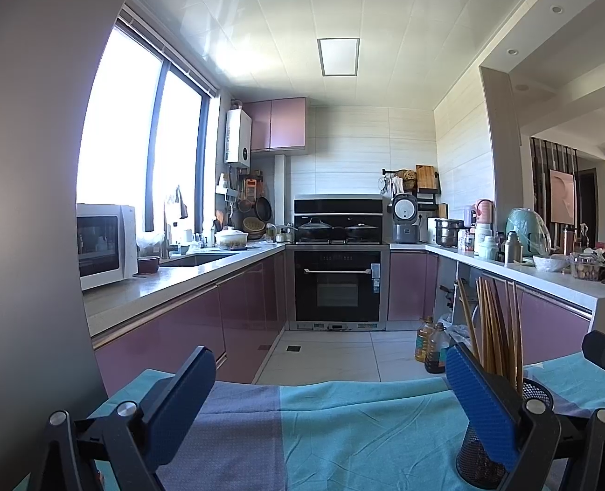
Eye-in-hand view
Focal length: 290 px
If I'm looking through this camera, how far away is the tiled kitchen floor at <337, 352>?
2.02 m.
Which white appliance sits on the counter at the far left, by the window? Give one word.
Microwave
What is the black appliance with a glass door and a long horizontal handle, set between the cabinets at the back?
An oven
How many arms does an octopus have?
Eight
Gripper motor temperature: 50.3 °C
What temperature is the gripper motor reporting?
50.3 °C
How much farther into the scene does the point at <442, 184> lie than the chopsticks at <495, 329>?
2.41 m.
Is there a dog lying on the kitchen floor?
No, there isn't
